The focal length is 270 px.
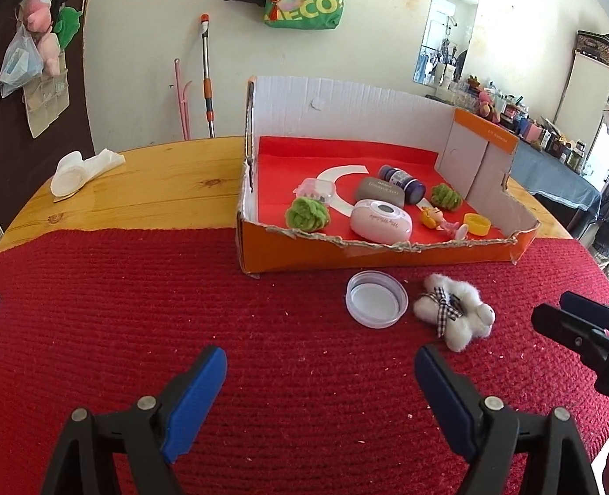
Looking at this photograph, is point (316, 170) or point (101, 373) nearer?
point (101, 373)

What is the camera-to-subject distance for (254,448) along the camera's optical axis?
10.3cm

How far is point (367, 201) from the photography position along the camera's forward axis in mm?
224

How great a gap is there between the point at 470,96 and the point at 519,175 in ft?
1.64

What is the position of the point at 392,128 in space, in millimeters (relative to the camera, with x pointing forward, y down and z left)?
(322, -161, -115)

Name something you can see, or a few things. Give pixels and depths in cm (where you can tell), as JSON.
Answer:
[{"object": "orange cardboard box", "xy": [363, 258]}, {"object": "pink case", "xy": [380, 225], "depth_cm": 20.1}, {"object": "white fluffy rabbit toy", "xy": [455, 313], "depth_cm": 15.2}, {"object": "white cloth", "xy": [82, 172]}, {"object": "clear plastic lid", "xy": [375, 298]}]

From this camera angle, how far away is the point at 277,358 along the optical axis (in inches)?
5.62

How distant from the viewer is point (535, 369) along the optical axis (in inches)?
5.26

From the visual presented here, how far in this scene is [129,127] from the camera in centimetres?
116.1

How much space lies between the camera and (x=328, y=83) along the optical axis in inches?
11.20

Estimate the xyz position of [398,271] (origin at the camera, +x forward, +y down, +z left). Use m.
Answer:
(0.200, 0.018, -0.073)

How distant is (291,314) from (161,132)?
148.5 centimetres

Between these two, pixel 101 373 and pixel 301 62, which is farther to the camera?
pixel 301 62

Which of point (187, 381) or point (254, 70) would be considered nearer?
point (187, 381)

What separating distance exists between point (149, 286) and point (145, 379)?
71 mm

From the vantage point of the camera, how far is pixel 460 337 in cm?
14.4

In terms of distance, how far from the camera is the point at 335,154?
0.34m
